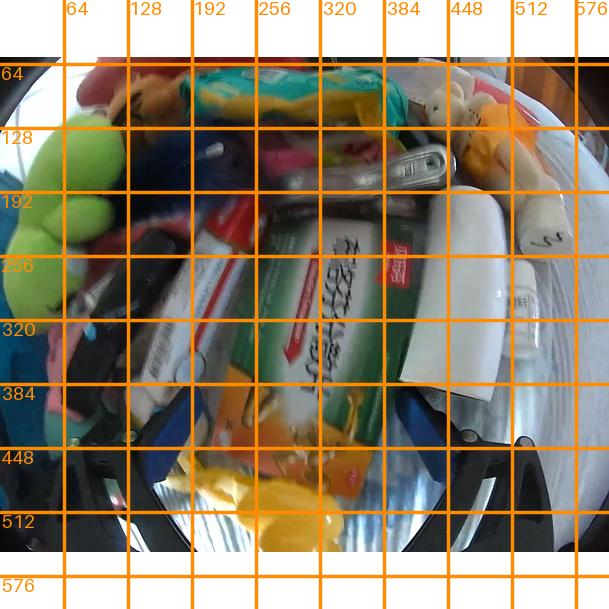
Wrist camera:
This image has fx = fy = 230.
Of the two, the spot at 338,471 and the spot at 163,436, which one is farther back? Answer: The spot at 338,471.
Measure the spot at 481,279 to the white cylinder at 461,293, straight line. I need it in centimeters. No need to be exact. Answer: Approx. 1 centimetre.
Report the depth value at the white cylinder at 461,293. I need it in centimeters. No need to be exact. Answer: Approx. 7 centimetres.
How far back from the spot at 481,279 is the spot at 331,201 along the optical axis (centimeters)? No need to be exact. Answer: Approx. 4 centimetres.
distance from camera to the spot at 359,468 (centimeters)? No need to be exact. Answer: Approx. 9 centimetres.
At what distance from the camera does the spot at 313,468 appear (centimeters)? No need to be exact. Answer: Approx. 9 centimetres.
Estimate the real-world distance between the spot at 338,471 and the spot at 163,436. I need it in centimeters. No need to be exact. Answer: Approx. 8 centimetres.
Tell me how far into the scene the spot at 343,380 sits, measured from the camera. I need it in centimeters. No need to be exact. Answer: Approx. 10 centimetres.
